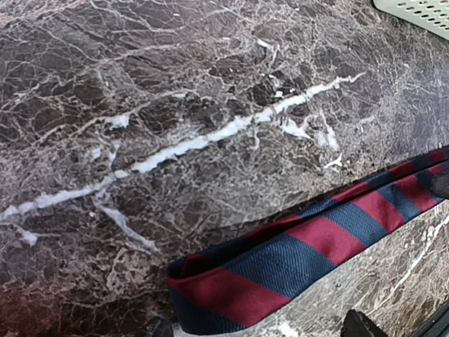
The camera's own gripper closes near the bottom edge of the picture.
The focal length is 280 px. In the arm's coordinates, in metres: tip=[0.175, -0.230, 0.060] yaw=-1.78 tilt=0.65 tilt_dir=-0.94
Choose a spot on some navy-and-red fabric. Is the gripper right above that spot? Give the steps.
Navy-and-red fabric: at (231, 285)
Going straight down, the gripper lands at: (231, 306)
Error right in the image ≈ 0.001 m
Error up in the image ≈ 0.009 m
Image right, in the arm's axes = (cos(yaw), sin(yaw)) = (cos(-1.78), sin(-1.78)) = (-0.208, -0.978)
Image up, in the arm's axes = (-sin(yaw), cos(yaw)) = (0.978, -0.208)
Move = error right * image right + error up * image up = 0.001 * (-0.208, -0.978) + 0.009 * (0.978, -0.208) = (0.009, -0.003) m
Goal = tip + move = (0.175, -0.230) + (0.009, -0.003) = (0.184, -0.233) m
Distance to move = sqrt(0.009^2 + (-0.003)^2) = 0.009 m
Lined up (within 0.02 m)? 0.009 < 0.02, so yes
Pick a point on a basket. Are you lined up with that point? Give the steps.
Basket: at (446, 10)
Going straight down, the gripper lands at: (231, 306)
Error right in the image ≈ 0.210 m
Error up in the image ≈ 0.221 m
Image right, in the arm's axes = (cos(yaw), sin(yaw)) = (cos(-1.78), sin(-1.78)) = (-0.208, -0.978)
Image up, in the arm's axes = (-sin(yaw), cos(yaw)) = (0.978, -0.208)
Move = error right * image right + error up * image up = 0.210 * (-0.208, -0.978) + 0.221 * (0.978, -0.208) = (0.172, -0.251) m
Goal = tip + move = (0.175, -0.230) + (0.172, -0.251) = (0.347, -0.481) m
Distance to move = sqrt(0.172^2 + (-0.251)^2) = 0.304 m
Lined up (within 0.02 m)? 0.304 >= 0.02, so no
